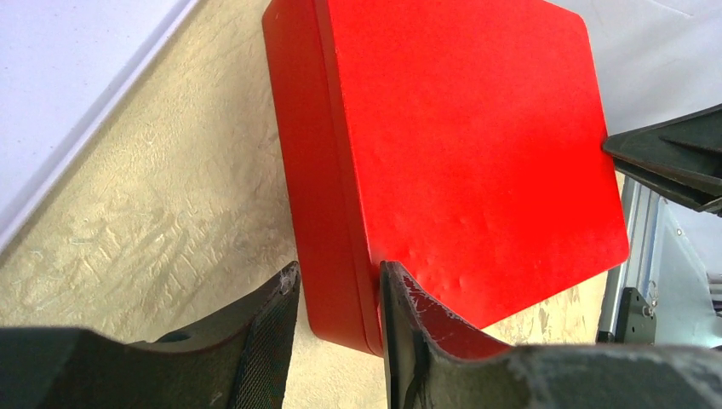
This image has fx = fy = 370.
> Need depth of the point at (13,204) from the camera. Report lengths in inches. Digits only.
5.3
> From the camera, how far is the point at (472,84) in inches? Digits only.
7.9
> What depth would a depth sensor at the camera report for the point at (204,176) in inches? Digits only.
7.1
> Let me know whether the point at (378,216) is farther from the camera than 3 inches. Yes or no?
yes
